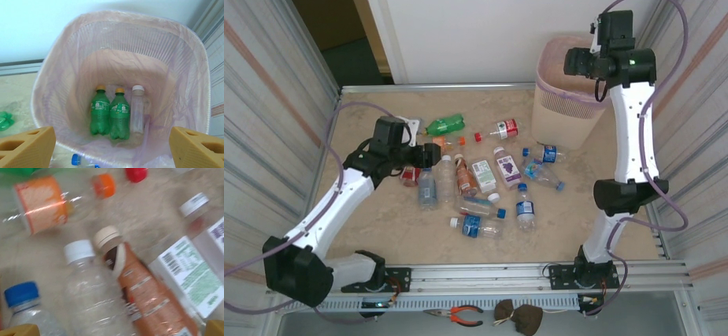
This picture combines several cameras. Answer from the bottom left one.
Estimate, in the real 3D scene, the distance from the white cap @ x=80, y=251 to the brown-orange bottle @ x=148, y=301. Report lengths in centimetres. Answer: 9.1 cm.
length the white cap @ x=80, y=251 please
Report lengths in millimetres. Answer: 31 mm.
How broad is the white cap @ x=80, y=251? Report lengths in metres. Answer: 0.019 m.
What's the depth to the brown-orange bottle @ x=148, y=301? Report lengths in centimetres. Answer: 25.6 cm.
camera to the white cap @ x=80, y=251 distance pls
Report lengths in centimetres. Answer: 25.6 cm.
